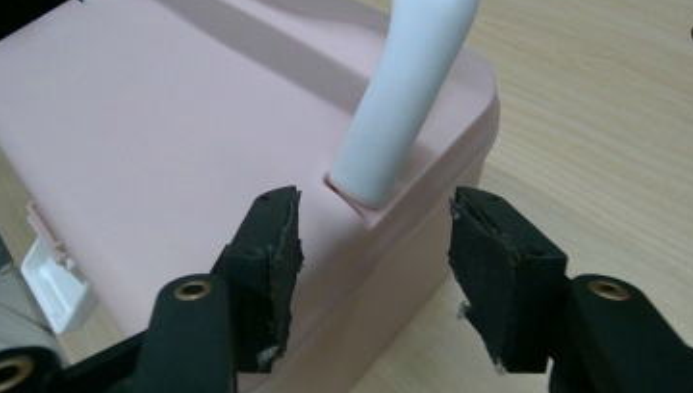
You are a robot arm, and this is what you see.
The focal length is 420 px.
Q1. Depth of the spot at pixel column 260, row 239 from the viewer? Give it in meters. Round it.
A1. In this image, the depth of the spot at pixel column 260, row 239 is roughly 0.08 meters.

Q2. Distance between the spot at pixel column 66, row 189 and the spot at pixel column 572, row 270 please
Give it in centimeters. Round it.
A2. The spot at pixel column 66, row 189 and the spot at pixel column 572, row 270 are 27 centimeters apart.

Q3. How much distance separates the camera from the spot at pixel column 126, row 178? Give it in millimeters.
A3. The spot at pixel column 126, row 178 is at a depth of 158 millimeters.

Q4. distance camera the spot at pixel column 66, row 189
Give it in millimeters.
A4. From the viewpoint of this photo, the spot at pixel column 66, row 189 is 156 millimeters away.

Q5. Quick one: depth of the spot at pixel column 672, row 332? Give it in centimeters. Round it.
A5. From the viewpoint of this photo, the spot at pixel column 672, row 332 is 6 centimeters away.

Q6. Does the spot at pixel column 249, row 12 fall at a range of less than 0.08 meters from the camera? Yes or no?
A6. No

